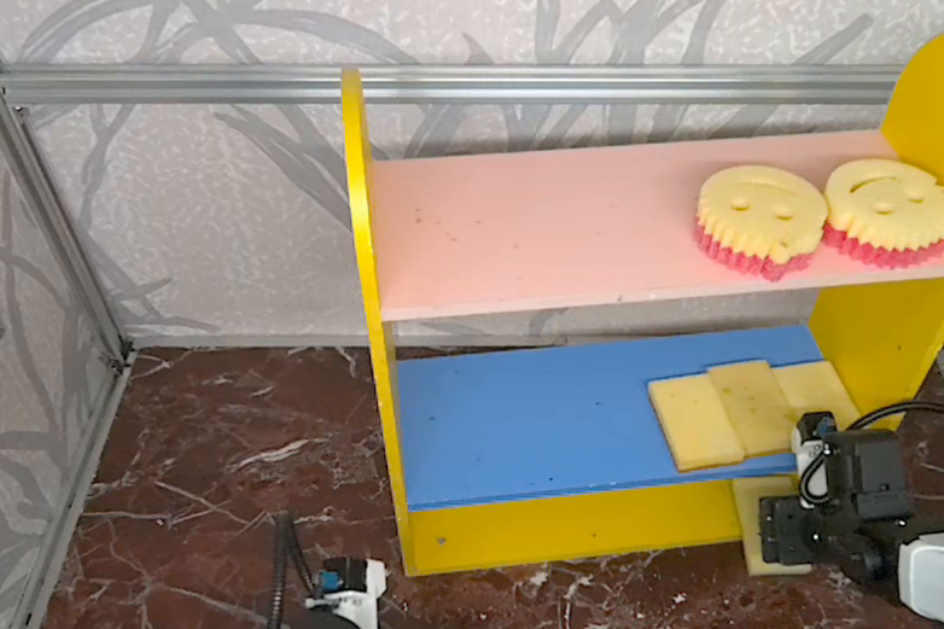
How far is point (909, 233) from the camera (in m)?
0.704
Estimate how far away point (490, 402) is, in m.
0.983
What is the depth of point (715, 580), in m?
1.004
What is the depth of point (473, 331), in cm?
127.4
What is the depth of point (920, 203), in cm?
72.4
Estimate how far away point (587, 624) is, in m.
0.972
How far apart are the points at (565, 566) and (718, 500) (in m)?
0.213
